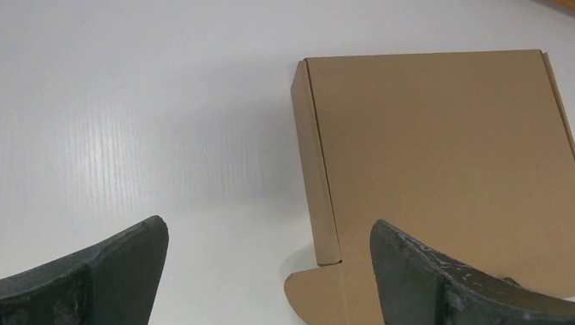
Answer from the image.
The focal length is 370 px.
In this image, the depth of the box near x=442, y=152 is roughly 33.0 centimetres.
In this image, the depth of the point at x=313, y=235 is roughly 35.1 centimetres.
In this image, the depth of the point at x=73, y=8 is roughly 37.3 centimetres.
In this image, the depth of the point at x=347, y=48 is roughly 41.4 centimetres.
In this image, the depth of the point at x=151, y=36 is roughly 37.9 centimetres.
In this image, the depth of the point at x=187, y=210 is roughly 33.8 centimetres.
